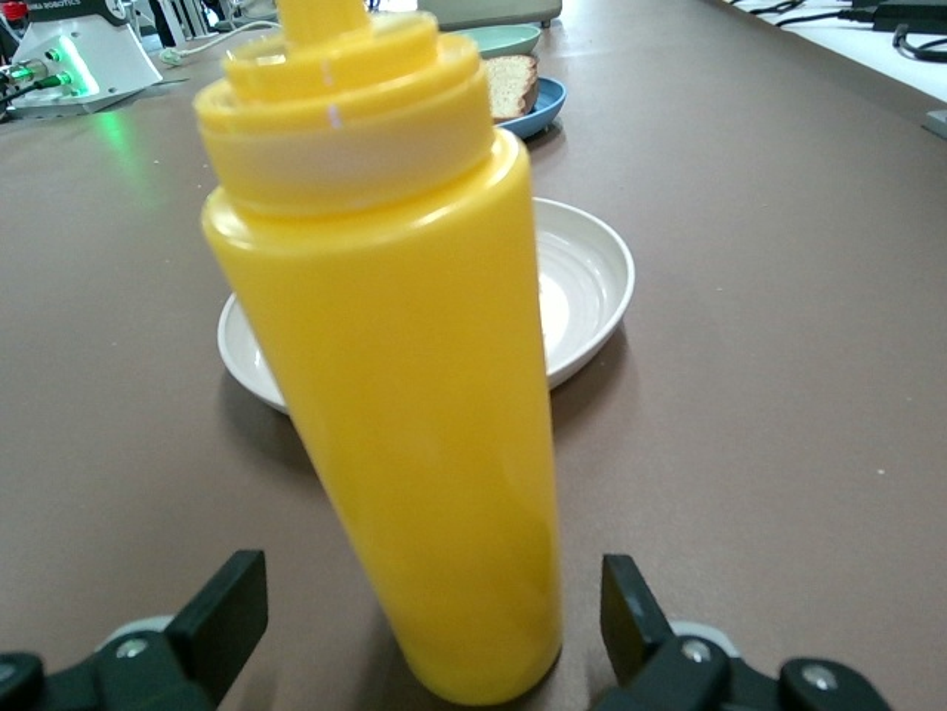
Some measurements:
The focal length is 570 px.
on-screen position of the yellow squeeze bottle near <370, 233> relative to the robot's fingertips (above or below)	above
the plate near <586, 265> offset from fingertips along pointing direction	14 centimeters
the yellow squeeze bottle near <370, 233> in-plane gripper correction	0 centimeters left, 8 centimeters up
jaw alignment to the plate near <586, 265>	7 centimeters right, 9 centimeters up
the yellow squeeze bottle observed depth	7 centimeters
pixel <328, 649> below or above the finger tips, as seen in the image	below
